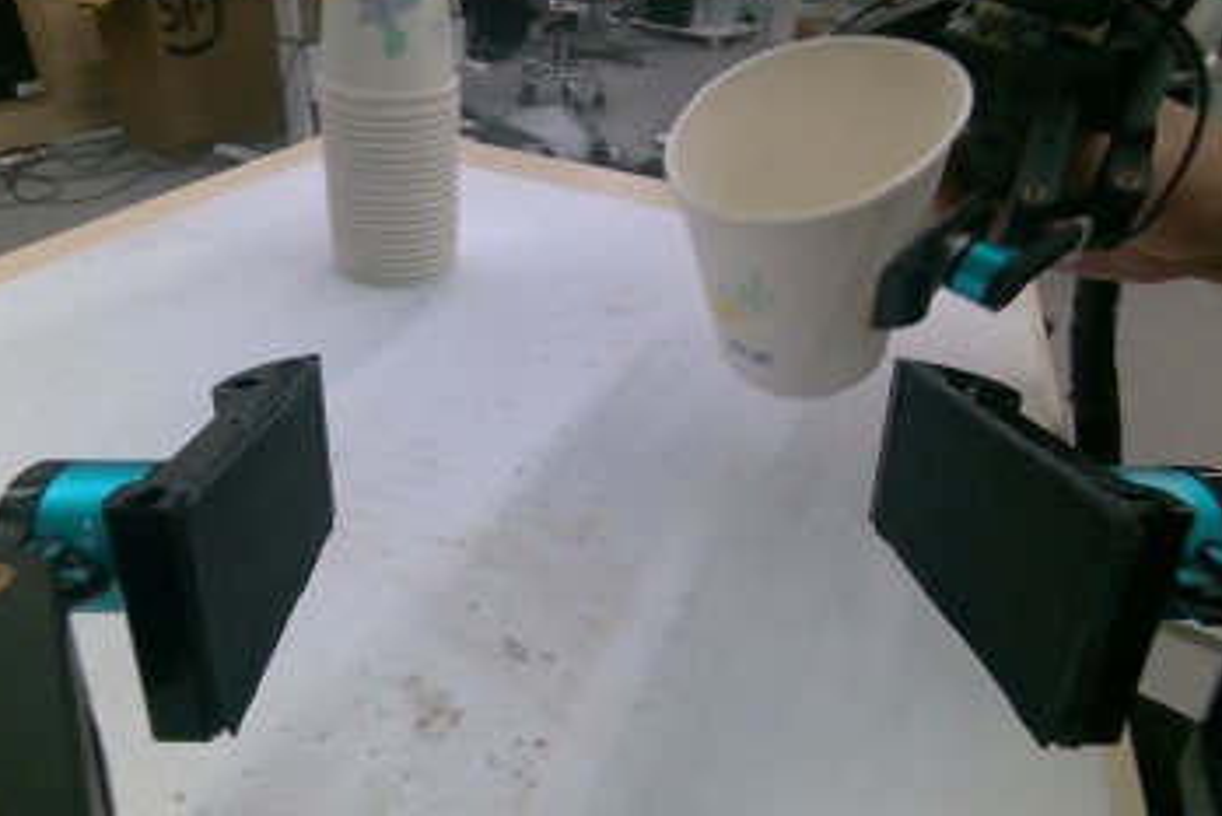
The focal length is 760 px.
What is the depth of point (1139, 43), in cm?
20.7
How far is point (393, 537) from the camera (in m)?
0.265
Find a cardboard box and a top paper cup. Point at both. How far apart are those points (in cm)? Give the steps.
Cardboard box: at (187, 33), depth ≈ 221.7 cm
Top paper cup: at (390, 19), depth ≈ 34.7 cm
Difference in the image plane ≈ 130.7 cm
Depth difference = 221.7 − 34.7 = 187.0 cm
Total distance = √(difference in the image plane² + depth difference²) = √(130.7² + 187.0²) = 228.1 cm
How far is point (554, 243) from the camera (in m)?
0.483
